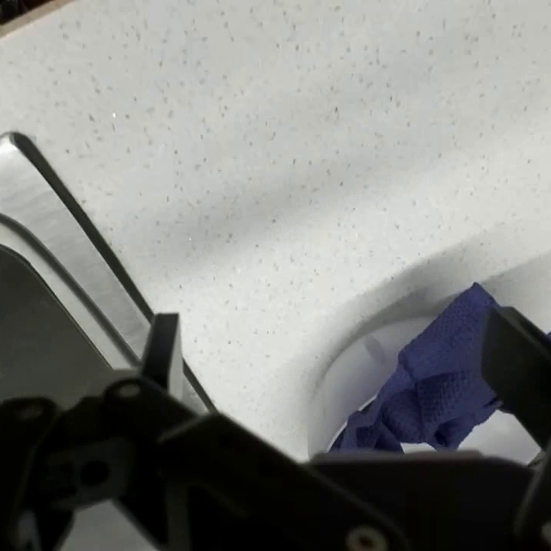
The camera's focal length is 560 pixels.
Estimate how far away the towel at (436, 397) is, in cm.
40.2
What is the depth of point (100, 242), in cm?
37.7
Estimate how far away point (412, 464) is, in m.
0.097
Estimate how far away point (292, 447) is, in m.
0.535
